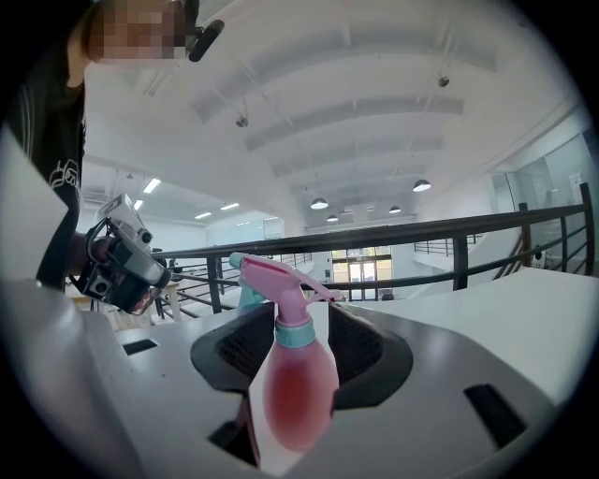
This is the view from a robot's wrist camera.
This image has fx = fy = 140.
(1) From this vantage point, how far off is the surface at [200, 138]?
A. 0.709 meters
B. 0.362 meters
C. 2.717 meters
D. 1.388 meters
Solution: C.
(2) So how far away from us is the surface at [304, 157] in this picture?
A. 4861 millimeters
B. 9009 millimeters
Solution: A.
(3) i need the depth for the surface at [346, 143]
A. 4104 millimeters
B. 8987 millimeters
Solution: A.
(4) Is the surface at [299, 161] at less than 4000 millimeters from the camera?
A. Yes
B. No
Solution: B.
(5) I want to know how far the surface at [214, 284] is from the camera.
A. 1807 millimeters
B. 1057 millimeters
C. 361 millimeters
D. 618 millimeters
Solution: B.
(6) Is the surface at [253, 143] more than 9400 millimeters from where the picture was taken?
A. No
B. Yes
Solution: A.
